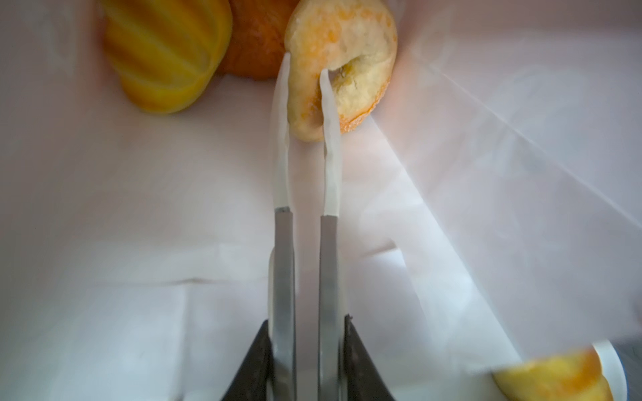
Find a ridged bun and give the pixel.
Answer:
[166, 58]

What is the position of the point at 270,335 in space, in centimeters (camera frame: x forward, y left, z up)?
(7.7, 1.2, -4.3)

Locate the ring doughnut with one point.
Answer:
(350, 37)

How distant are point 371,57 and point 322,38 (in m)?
0.032

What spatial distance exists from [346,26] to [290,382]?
15.1 centimetres

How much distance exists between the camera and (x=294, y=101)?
13.2cm

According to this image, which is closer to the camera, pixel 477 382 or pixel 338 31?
pixel 338 31

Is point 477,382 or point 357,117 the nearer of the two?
point 357,117

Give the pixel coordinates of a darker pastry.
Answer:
(256, 45)

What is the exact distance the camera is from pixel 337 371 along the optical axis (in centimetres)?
7.5

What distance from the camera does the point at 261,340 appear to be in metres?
0.079

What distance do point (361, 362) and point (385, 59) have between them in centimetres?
14.2

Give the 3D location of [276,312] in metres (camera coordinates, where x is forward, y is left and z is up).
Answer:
(0.075, 0.010, -0.034)

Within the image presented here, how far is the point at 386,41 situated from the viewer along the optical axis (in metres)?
0.126

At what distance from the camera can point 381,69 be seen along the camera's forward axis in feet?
0.438

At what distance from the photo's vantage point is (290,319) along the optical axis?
0.075 m

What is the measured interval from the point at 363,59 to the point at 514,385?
9.50 inches

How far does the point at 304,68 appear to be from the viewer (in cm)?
12.3

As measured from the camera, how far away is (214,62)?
0.487 ft
